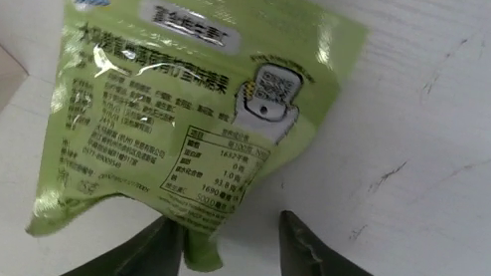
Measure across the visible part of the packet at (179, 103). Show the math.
True size ~ 7.8 cm
Endpoints: (56, 76), (316, 133)
Apparent size = sqrt((316 - 56)**2 + (133 - 76)**2) = 266 px
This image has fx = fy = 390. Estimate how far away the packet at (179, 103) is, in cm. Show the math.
Distance = focal length * true size / apparent size = 390 * 7.8 / 266 = 11.4 cm
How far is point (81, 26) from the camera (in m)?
0.102
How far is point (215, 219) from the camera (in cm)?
12.4
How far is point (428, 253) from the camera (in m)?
0.147
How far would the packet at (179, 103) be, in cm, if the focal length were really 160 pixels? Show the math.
Distance = focal length * true size / apparent size = 160 * 7.8 / 266 = 4.7 cm
